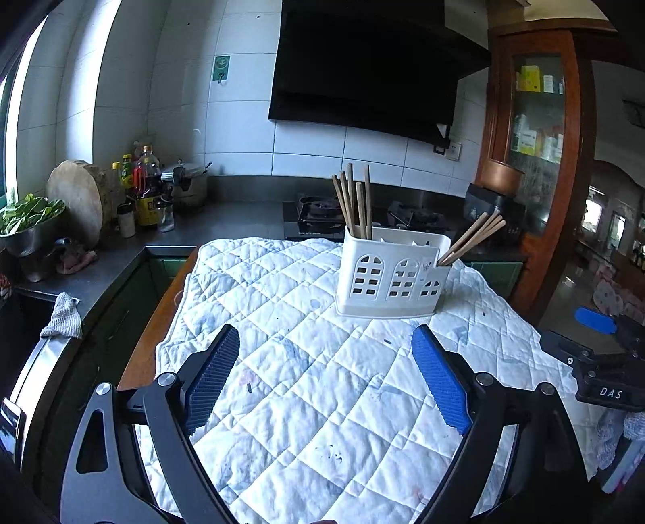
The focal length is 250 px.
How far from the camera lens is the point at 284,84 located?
2.747ft

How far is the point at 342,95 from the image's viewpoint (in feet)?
2.945

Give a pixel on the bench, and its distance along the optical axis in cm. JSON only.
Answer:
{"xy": [139, 354], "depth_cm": 28.0}

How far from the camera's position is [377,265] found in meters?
0.377

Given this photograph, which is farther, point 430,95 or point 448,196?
point 448,196

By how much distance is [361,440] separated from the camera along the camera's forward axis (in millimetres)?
220

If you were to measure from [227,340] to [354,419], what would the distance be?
226 millimetres

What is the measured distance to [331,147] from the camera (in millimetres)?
1086

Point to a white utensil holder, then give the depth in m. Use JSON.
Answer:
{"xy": [392, 274], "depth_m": 0.384}

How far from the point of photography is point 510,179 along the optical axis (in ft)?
2.770

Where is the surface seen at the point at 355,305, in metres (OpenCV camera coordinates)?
(0.051, 0.075, 0.414)

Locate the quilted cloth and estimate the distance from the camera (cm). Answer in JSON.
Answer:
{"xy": [282, 403], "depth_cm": 25.9}

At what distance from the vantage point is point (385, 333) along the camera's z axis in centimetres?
38.7

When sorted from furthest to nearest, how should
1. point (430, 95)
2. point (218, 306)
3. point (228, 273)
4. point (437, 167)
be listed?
point (437, 167), point (430, 95), point (228, 273), point (218, 306)

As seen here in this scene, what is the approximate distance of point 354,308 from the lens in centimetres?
41.7

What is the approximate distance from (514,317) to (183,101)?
1.461 m

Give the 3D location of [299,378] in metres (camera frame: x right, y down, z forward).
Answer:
(-0.034, 0.152, 0.297)

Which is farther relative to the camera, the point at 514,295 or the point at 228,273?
the point at 514,295

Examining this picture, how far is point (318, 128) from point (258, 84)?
359 millimetres

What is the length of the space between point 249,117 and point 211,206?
0.438 metres

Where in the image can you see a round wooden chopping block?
(81, 201)
